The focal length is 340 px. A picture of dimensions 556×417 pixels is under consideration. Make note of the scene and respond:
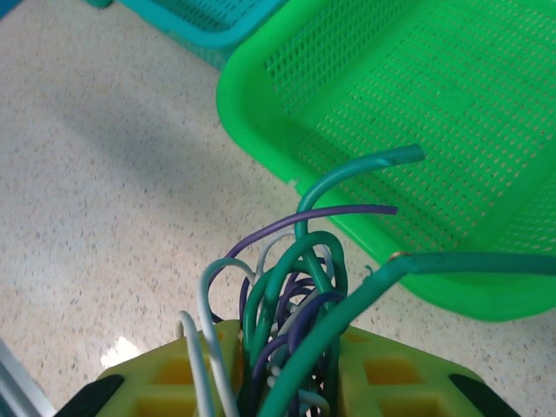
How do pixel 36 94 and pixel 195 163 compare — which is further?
pixel 36 94

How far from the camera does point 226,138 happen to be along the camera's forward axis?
351mm

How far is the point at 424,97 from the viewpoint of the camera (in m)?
0.325

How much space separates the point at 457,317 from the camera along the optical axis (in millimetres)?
262

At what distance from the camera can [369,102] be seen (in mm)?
333

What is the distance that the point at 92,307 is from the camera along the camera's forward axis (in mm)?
311

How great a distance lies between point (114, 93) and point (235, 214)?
223 mm

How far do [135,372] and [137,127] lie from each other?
0.357 meters

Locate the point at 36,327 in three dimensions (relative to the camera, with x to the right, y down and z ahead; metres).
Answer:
(-0.226, 0.108, 0.313)

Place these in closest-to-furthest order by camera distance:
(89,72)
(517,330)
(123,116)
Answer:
(517,330), (123,116), (89,72)

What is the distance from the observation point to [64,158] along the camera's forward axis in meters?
0.376

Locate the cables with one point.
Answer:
[291, 304]

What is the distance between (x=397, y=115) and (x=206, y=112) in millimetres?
196

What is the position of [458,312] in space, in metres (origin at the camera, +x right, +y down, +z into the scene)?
(0.094, 0.053, 0.178)

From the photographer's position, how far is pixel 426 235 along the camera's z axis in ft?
0.927

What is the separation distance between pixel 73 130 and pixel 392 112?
0.351 meters

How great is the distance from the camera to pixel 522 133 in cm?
29.7
